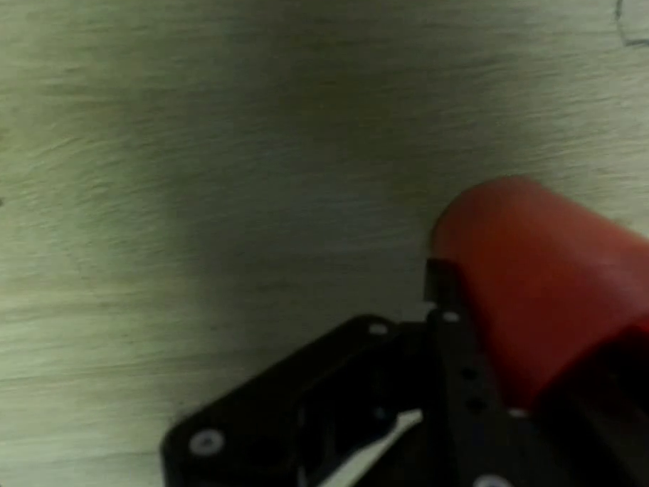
I want to know how far pixel <166, 383> is from the camera.
A) 25.1 cm
B) 13.3 cm
C) 47.2 cm
Answer:
A
I wonder if pixel <183, 160> is further away from the camera than pixel <237, 317>.
A) Yes
B) No
Answer:
B
What's the depth of pixel <584, 32> in this frame?
A) 17.5 cm
B) 36.2 cm
Answer:
A
What is the depth value of pixel <615, 298>?
A) 2.4 cm
B) 4.9 cm
C) 10.3 cm
D) 21.5 cm
Answer:
C
Is pixel <309, 255> more remote from the camera than pixel <457, 405>?
A) Yes
B) No
Answer:
A
What's the straight distance from pixel <457, 405> over to pixel <309, 255>?
A) 26.2 cm
B) 7.0 cm
C) 13.5 cm
Answer:
C
